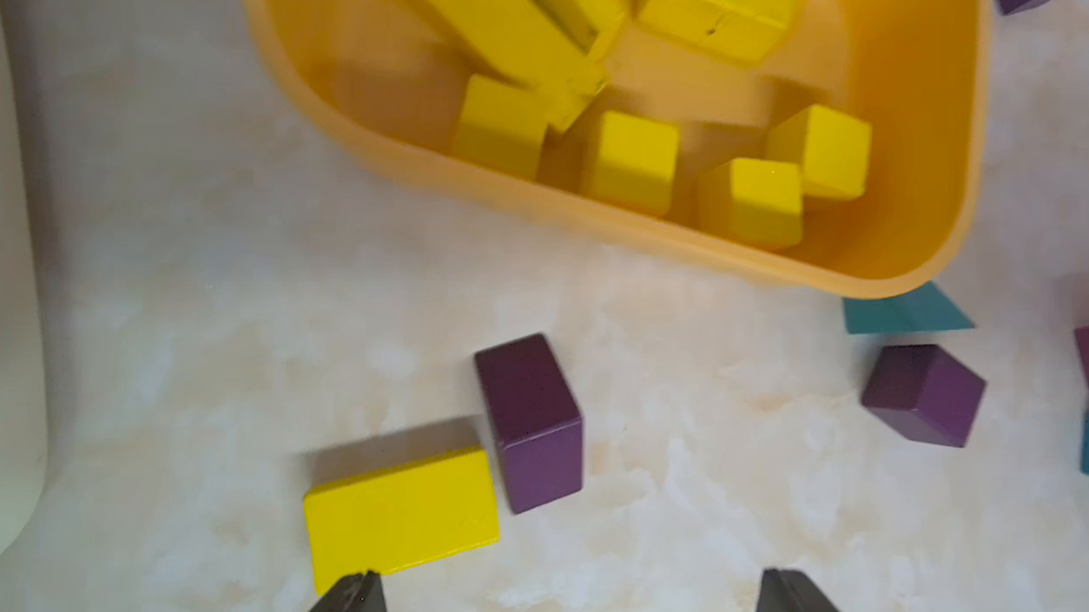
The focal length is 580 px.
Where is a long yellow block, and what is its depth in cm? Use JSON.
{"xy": [388, 521], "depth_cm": 19.2}
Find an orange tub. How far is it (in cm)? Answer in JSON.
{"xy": [886, 50], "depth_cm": 25.6}
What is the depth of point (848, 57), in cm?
27.3
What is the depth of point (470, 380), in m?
0.219
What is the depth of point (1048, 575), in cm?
27.3
